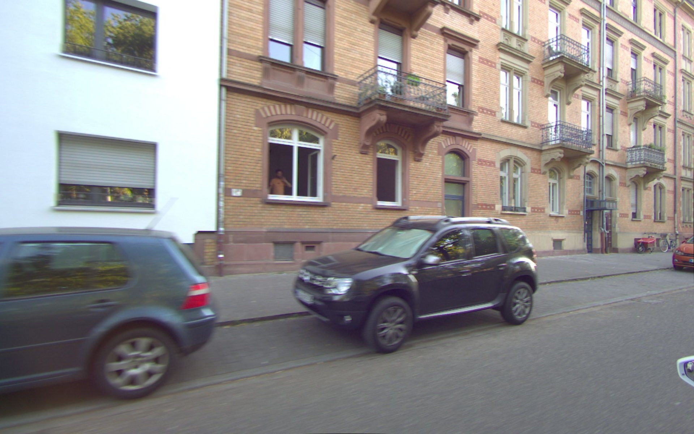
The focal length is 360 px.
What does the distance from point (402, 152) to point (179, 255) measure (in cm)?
947

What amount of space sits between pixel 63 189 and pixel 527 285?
9414mm

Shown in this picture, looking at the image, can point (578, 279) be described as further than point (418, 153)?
No

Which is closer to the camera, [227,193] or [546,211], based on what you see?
[227,193]

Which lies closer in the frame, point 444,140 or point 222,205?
point 222,205

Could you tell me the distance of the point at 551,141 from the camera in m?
16.9

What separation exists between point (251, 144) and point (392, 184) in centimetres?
731

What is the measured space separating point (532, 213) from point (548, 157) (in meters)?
2.45

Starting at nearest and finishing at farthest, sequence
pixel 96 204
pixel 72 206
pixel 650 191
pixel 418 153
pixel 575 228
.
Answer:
pixel 72 206
pixel 96 204
pixel 418 153
pixel 575 228
pixel 650 191

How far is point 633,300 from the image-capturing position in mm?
7512

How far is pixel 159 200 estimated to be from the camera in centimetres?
809

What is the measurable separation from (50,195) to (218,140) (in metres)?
3.50

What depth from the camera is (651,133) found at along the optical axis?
22.5 metres

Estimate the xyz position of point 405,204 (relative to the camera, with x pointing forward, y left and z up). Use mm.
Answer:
(11814, -1842, 469)

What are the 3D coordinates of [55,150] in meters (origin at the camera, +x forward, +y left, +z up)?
(7.33, 6.05, 1.36)

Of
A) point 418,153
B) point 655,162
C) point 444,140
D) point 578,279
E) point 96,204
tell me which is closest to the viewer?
point 96,204

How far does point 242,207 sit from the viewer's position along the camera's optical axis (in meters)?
9.16

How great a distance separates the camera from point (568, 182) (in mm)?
17194

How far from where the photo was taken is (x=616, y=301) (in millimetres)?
7456

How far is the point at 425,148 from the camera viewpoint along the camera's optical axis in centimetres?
1243

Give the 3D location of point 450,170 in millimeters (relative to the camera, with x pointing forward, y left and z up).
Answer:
(13515, -3851, 1799)

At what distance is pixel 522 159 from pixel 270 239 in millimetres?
11636

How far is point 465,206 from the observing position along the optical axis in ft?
44.5
